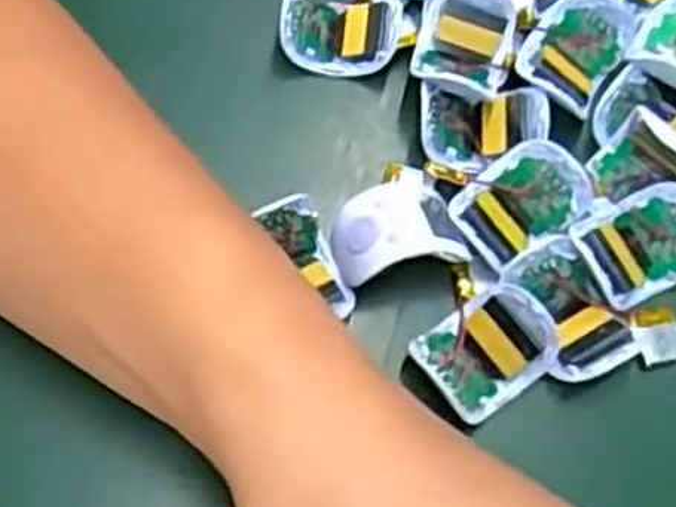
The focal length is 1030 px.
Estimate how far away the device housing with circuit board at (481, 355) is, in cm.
31.1
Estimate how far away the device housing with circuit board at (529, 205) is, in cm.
32.7
